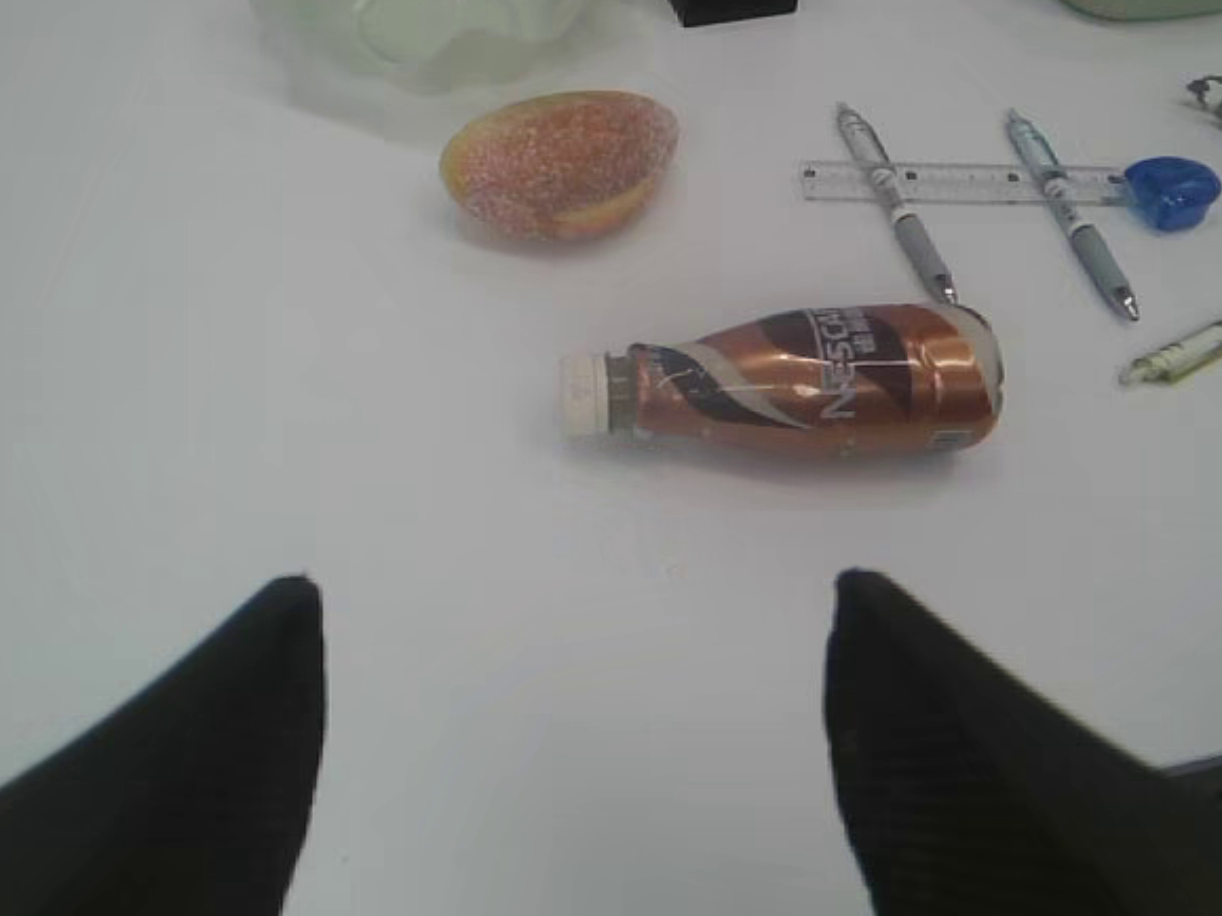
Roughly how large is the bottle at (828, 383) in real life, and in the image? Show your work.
True size ≈ 16.3 cm
Endpoints: (562, 394), (1000, 376)
Apparent size = √((1000 - 562)² + (394 - 376)²) = 438 px
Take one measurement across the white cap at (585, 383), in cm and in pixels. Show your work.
True size ≈ 3.1 cm
Endpoints: (585, 355), (585, 435)
Apparent size = 435 - 355 = 80 px
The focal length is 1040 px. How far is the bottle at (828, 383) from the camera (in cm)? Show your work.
Depth = focal length × true size / apparent size = 1040 × 16.3 / 438 = 38.7 cm
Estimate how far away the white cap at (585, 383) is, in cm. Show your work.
Depth = focal length × true size / apparent size = 1040 × 3.1 / 80 = 40.3 cm
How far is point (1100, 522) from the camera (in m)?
0.405
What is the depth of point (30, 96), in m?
0.568
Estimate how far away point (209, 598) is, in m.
0.382
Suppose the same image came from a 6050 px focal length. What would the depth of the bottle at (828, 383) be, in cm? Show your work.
Depth = focal length × true size / apparent size = 6050 × 16.3 / 438 = 225.1 cm
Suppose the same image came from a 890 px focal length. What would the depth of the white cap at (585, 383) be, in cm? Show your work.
Depth = focal length × true size / apparent size = 890 × 3.1 / 80 = 34.5 cm
